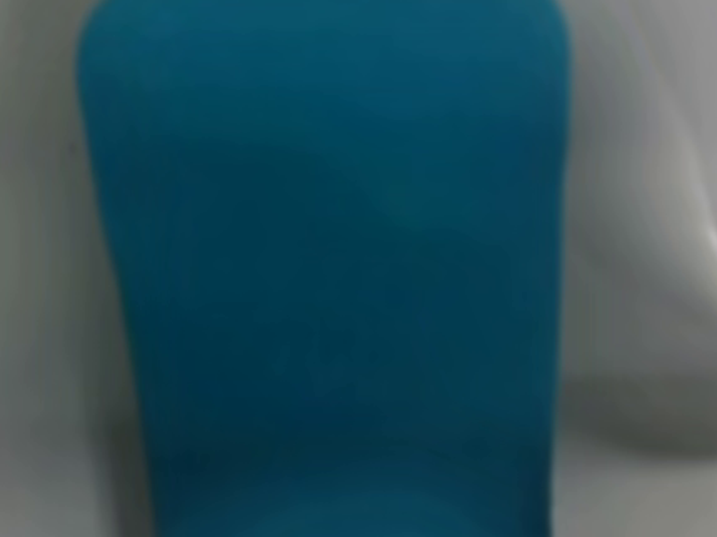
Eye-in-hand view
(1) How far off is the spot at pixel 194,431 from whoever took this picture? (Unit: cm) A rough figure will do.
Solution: 13 cm
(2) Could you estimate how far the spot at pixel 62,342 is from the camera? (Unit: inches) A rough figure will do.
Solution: 5 in
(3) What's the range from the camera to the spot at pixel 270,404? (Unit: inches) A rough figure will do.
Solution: 5 in
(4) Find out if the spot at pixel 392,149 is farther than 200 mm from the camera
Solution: nope
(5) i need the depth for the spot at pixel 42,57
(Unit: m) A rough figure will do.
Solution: 0.12 m
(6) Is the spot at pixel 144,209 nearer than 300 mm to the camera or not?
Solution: yep
